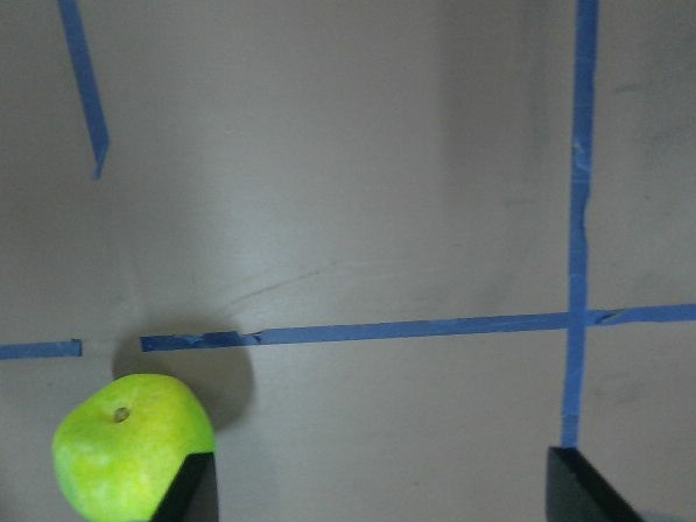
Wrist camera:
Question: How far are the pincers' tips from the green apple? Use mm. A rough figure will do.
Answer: 161

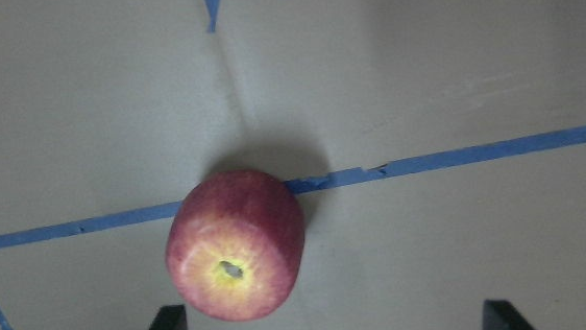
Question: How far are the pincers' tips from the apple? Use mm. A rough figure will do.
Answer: 87

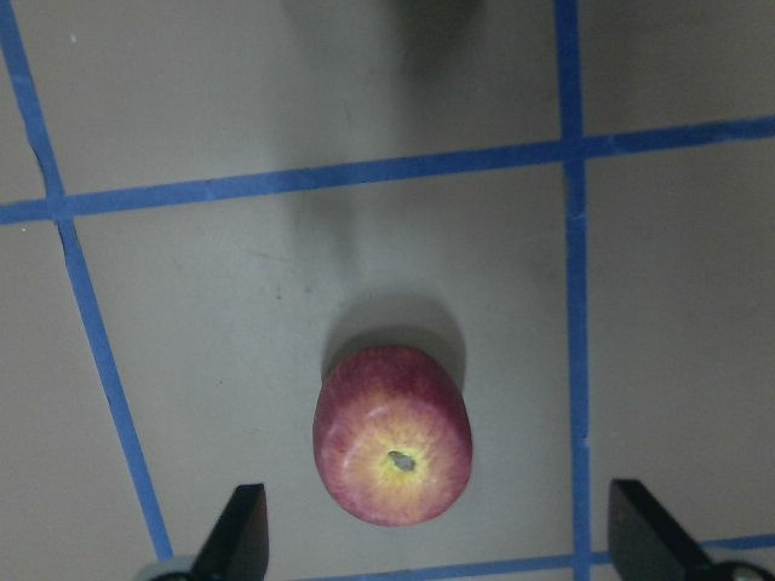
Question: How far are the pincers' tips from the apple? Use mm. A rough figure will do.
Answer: 71

